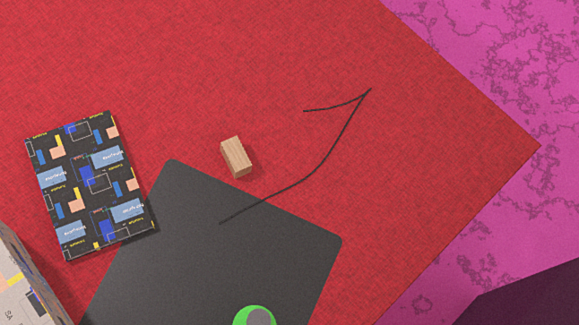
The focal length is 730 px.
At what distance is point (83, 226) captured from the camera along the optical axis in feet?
3.69

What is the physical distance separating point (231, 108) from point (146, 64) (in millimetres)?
166

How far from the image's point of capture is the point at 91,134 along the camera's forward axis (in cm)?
117.0

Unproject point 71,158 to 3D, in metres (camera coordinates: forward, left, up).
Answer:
(1.155, 0.349, 0.007)

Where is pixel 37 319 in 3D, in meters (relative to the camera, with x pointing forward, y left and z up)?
(0.898, 0.314, -0.195)

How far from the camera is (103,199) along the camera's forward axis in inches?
44.89

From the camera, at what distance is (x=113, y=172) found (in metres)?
1.16

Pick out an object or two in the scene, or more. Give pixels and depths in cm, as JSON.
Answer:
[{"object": "book", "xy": [88, 185], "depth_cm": 114.4}, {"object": "block", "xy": [236, 157], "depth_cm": 116.6}]

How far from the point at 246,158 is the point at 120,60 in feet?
0.94

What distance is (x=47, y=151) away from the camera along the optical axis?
1154 millimetres

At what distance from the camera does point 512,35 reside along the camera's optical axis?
226.7cm

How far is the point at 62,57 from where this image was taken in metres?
1.23

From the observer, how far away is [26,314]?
2.947 ft

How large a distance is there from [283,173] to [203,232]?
16.5 centimetres
